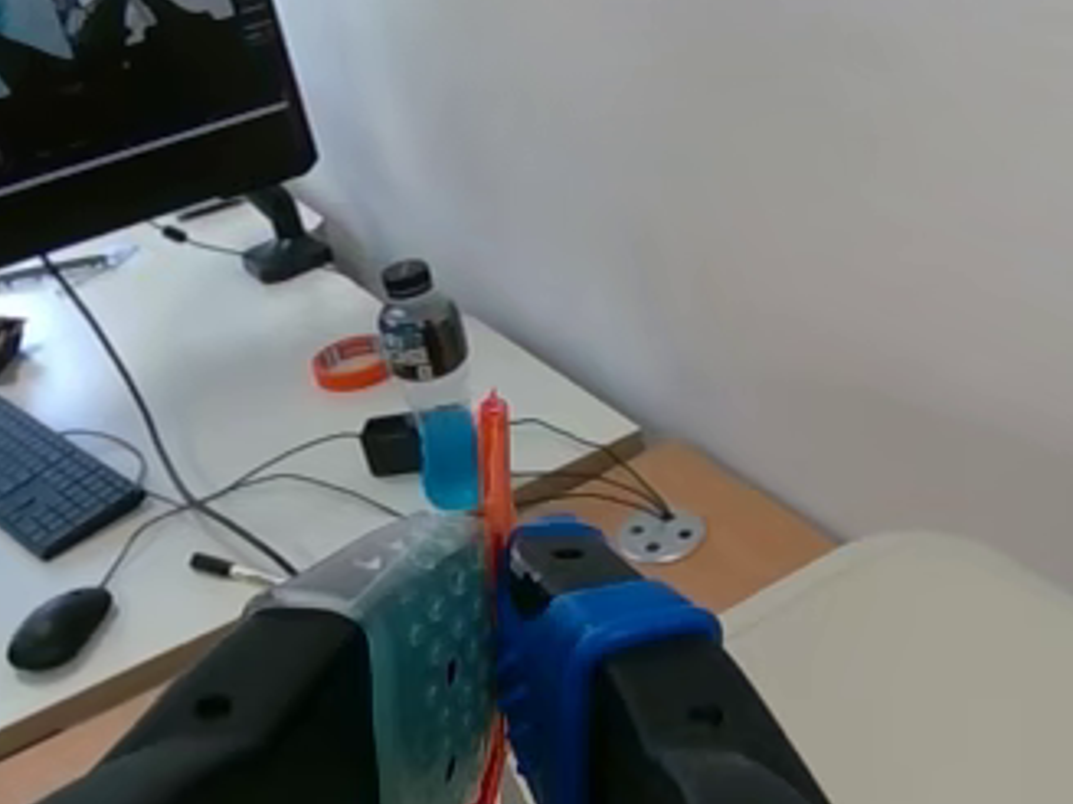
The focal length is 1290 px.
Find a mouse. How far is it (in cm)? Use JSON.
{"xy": [67, 622], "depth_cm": 108.2}
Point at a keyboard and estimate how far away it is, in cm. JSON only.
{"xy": [17, 469], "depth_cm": 133.0}
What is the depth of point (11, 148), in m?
1.316
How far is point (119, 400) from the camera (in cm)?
144.6
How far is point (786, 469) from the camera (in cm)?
108.0
